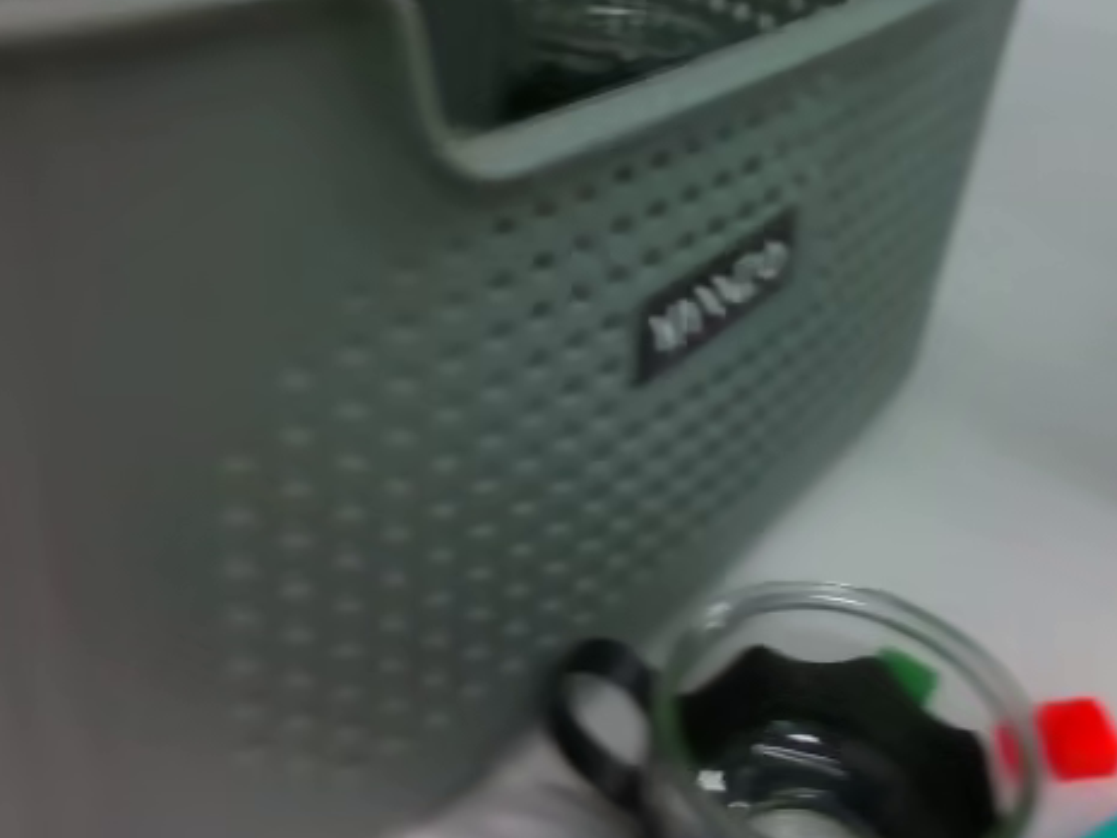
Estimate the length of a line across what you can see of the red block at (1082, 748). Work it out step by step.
Real size ≈ 1.8 cm
Edge pixels: (1076, 699), (1086, 778)
Apparent size = √((1086 − 1076)² + (778 − 699)²) = 80 px
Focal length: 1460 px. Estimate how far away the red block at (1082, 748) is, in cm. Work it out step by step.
Depth = focal length × real size ÷ apparent size = 1460 × 1.8 ÷ 80 = 32.9 cm
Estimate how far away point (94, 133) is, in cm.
17.4
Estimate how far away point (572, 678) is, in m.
0.31
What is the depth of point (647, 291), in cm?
27.8
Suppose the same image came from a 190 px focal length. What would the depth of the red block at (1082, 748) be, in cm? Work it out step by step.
Depth = focal length × real size ÷ apparent size = 190 × 1.8 ÷ 80 = 4.3 cm
